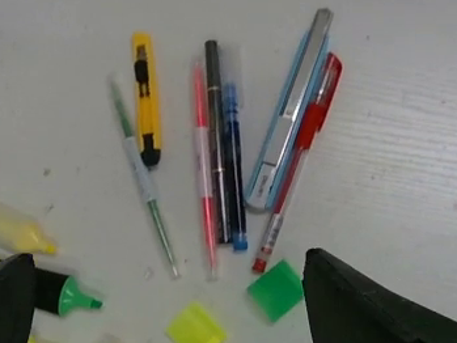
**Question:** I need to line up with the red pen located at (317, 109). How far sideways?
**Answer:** Looks like 8.9 cm right.

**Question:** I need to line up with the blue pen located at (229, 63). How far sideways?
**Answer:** Looks like 3.6 cm right.

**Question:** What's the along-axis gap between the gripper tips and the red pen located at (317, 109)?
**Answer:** Something like 17.2 cm.

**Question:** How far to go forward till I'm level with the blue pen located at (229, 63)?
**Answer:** 21.6 cm.

